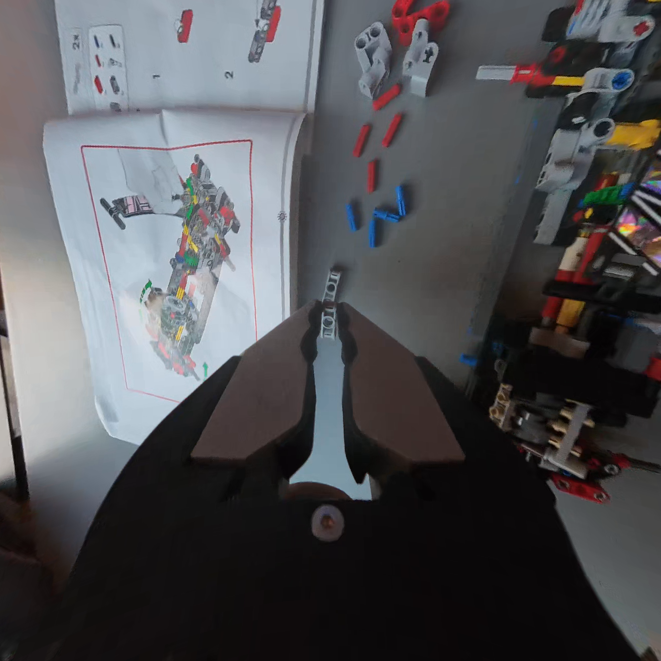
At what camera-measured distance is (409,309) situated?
0.568 feet

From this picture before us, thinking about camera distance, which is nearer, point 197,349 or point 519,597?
point 519,597

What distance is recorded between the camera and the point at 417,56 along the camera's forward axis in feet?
0.442

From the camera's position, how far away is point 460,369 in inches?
6.78

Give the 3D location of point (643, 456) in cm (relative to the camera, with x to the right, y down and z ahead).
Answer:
(17.5, 7.0, 15.5)

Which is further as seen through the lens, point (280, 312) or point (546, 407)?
point (280, 312)

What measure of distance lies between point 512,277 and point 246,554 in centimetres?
17.1

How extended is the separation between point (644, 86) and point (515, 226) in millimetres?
61

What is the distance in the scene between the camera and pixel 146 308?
21.7cm

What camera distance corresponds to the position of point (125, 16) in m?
0.176

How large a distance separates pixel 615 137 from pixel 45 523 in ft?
2.035

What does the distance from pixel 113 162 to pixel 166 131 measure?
0.046m

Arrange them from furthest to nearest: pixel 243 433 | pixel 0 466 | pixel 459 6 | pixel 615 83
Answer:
pixel 0 466 > pixel 459 6 > pixel 615 83 > pixel 243 433

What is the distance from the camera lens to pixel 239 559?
4.6cm

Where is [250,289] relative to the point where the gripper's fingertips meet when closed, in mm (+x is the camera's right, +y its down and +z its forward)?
(-51, -12, 28)

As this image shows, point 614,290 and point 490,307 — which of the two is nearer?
point 614,290

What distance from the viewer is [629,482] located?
6.27 inches

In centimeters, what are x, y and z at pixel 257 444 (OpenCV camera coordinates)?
(-1.8, 2.8, 6.7)

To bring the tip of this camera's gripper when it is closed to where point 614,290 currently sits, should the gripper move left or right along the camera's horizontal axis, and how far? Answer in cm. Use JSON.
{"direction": "right", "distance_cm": 11.3}

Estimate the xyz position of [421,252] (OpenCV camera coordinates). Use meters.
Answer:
(0.054, -0.046, 0.164)

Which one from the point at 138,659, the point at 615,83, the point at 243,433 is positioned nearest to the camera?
the point at 138,659

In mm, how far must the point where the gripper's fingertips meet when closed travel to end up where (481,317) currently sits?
85

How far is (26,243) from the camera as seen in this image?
0.251 meters

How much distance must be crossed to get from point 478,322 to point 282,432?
132 millimetres

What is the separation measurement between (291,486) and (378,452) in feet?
0.338

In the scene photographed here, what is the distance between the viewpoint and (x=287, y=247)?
0.523 ft

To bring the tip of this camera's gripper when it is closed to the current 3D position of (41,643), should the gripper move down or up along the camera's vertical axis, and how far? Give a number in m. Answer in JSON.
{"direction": "down", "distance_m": 0.061}
